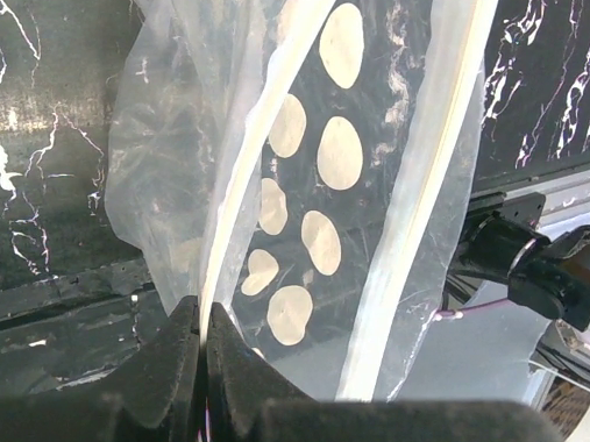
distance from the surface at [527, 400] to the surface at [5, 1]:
0.979 meters.
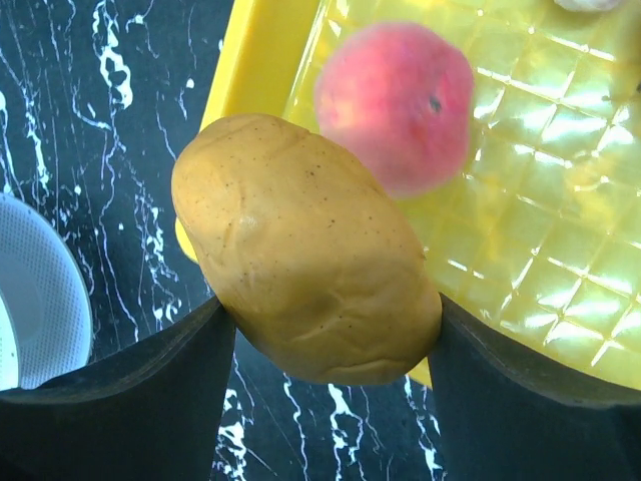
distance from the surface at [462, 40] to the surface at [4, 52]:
0.349 meters.
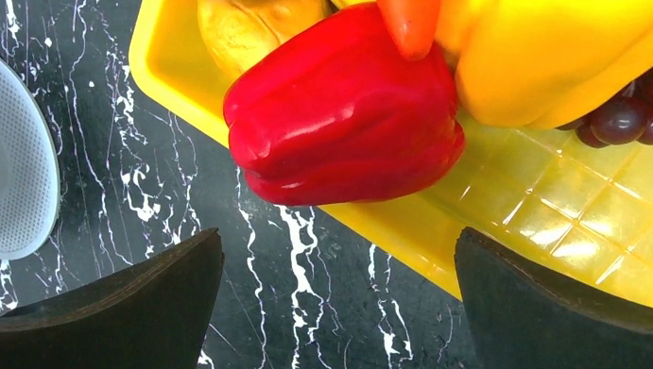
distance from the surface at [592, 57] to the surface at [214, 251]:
0.130 meters.
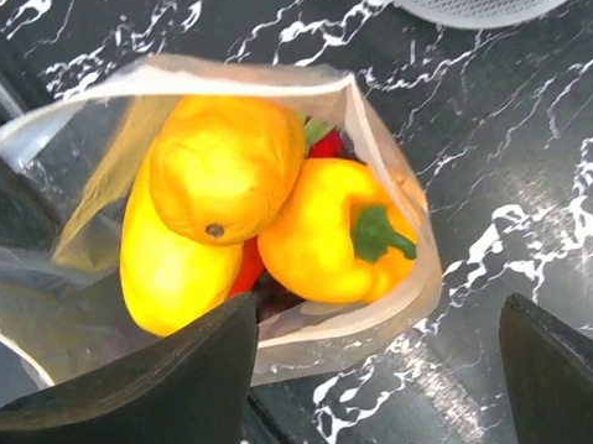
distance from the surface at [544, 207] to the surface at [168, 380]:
0.314 meters.
